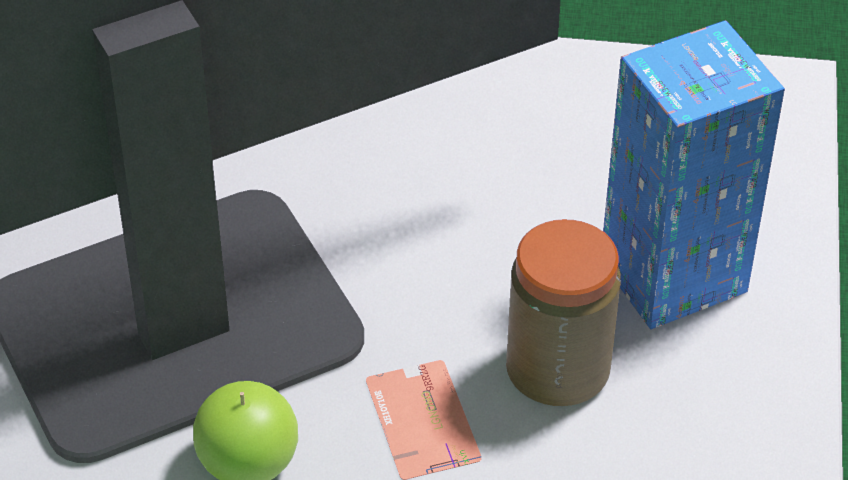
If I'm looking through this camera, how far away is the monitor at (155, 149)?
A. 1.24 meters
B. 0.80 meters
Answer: A. 1.24 meters
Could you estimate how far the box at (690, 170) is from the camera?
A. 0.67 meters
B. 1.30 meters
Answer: B. 1.30 meters
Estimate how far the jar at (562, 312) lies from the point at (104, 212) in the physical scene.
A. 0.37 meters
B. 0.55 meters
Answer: A. 0.37 meters
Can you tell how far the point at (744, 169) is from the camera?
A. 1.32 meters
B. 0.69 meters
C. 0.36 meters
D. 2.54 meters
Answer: A. 1.32 meters
